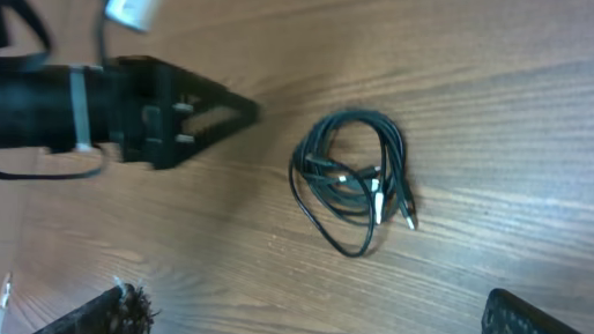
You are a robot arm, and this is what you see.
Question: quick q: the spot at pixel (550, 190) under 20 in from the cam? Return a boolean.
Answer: True

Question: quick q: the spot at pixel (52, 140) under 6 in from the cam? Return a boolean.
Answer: False

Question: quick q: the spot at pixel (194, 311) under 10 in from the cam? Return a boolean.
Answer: False

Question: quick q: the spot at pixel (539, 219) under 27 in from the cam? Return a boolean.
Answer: True

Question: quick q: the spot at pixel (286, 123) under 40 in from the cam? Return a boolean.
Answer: True

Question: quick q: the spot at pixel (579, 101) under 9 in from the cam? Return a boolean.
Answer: False

